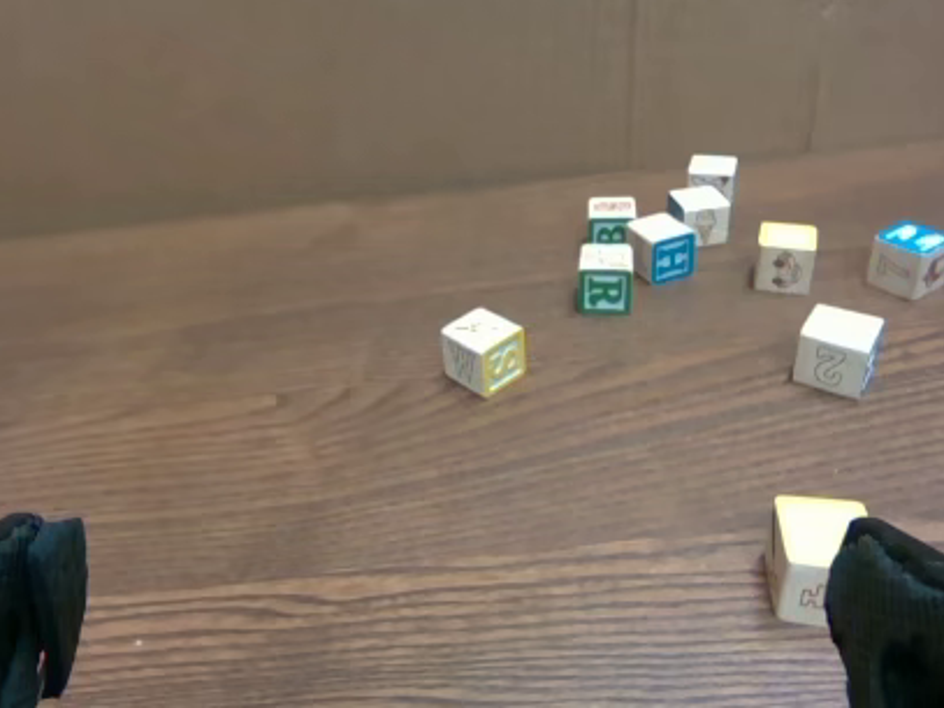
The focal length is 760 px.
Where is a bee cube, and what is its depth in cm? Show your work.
Location: (905, 265)
Endpoints: (899, 296), (921, 225)
Span in the image = √((921 − 899)² + (296 − 225)²) = 74 px
Real span ≈ 4.1 cm
Depth = focal length × real span / span in the image = 760 × 4.1 / 74 = 42.1 cm
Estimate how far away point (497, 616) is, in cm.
27.6
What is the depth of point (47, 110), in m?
0.62
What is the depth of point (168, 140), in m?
0.63
